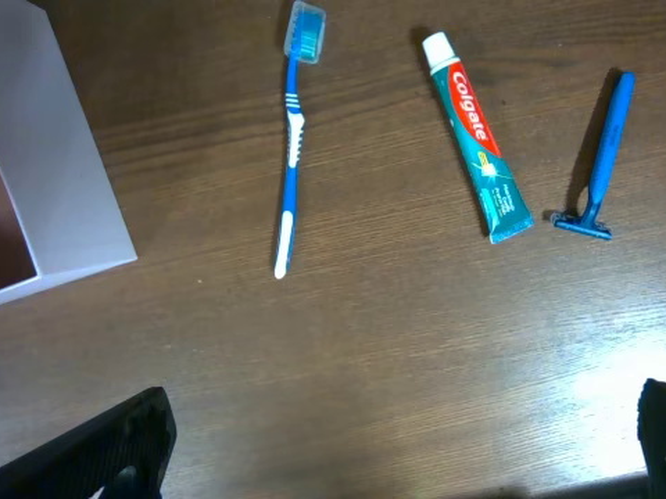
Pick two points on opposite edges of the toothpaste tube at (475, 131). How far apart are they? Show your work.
Real span ~ 14.6 cm
Opposite edges: (440, 31), (513, 235)
Span in the image = sqrt((513 - 440)**2 + (235 - 31)**2) = 217 px
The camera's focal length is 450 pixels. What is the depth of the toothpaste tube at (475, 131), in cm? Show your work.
Depth = focal length * real span / span in the image = 450 * 14.6 / 217 = 30.3 cm
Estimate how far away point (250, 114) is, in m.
0.326
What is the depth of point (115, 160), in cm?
33.2
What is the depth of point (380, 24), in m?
0.317
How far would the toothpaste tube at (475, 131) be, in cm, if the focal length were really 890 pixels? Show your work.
Depth = focal length * real span / span in the image = 890 * 14.6 / 217 = 59.9 cm
